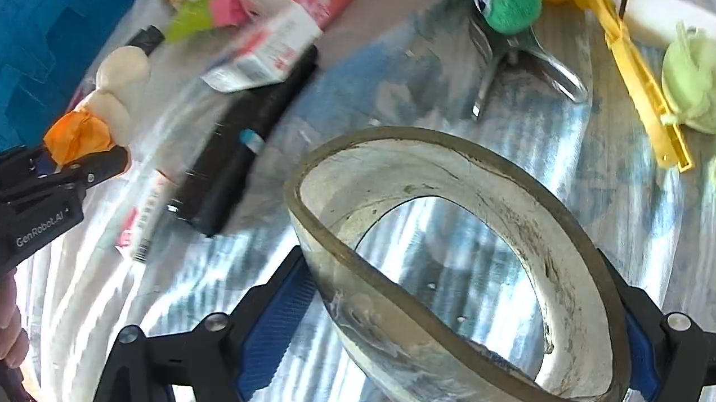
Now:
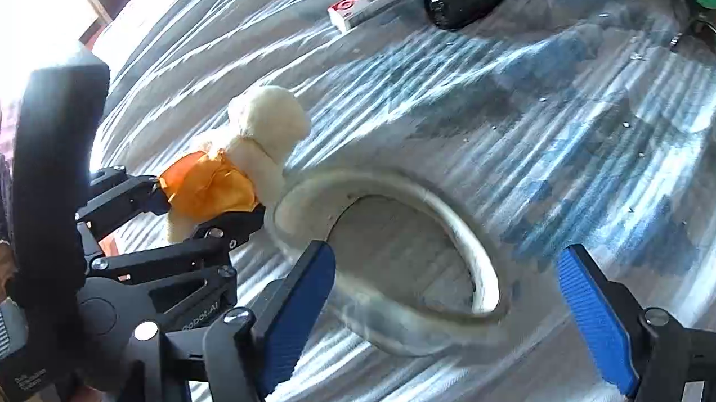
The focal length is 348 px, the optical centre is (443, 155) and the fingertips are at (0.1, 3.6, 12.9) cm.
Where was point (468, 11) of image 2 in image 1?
[222, 201]
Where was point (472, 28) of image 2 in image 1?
[235, 220]
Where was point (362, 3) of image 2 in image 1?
[136, 232]
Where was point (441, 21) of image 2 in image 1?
[202, 226]
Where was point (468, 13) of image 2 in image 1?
[223, 203]
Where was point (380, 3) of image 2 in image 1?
[150, 225]
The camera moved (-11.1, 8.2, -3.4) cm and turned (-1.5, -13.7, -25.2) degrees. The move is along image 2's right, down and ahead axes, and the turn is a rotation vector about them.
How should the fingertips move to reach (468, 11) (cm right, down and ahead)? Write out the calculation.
In image 1: (222, 201)
Lens distortion: too large to triangulate
Depth by eye ≈ 24.3 cm
Right of the camera ≈ 1.9 cm
Down from the camera ≈ -10.7 cm
Offset = (right, down, depth) − fingertips = (1.9, -10.7, 24.3) − (0.1, 3.6, 12.9) = (1.8, -14.3, 11.4) cm
Is that point where the fingertips would close? no
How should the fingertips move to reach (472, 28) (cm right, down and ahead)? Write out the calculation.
In image 1: (235, 220)
Lens distortion: too large to triangulate
Depth by eye ≈ 25.0 cm
Right of the camera ≈ 2.2 cm
Down from the camera ≈ -9.6 cm
Offset = (right, down, depth) − fingertips = (2.2, -9.6, 25.0) − (0.1, 3.6, 12.9) = (2.1, -13.2, 12.1) cm
Is that point where the fingertips would close? no
